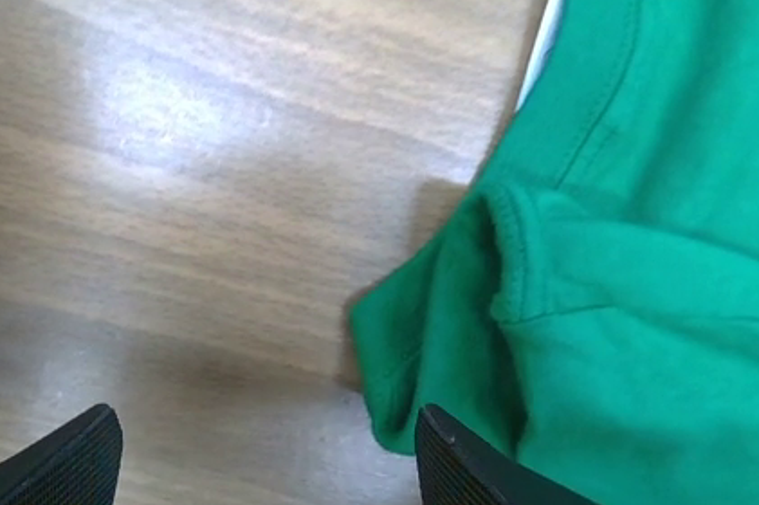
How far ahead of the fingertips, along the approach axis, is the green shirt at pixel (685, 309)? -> 2.0 inches from the fingertips.
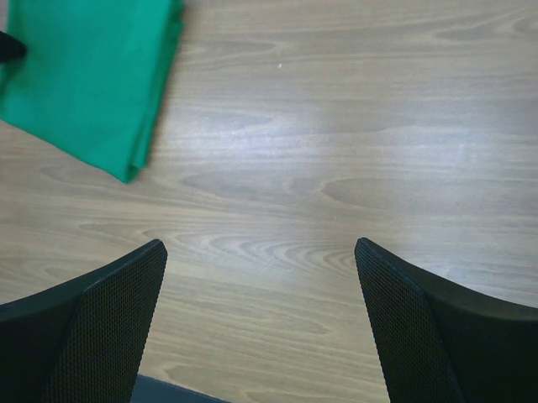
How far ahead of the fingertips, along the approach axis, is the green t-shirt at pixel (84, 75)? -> 11.2 inches from the fingertips.
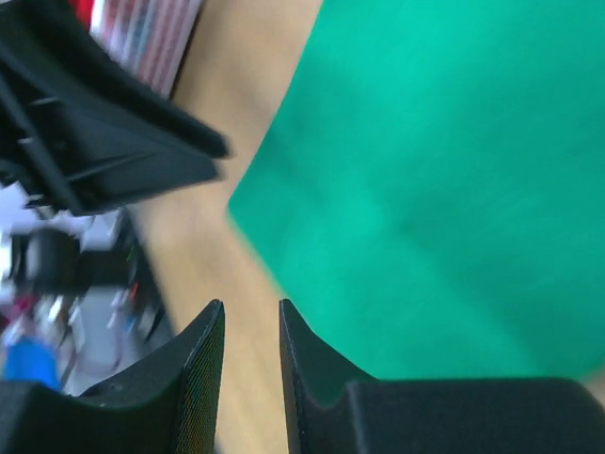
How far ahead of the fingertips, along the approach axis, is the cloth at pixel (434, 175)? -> 2.9 inches from the fingertips.
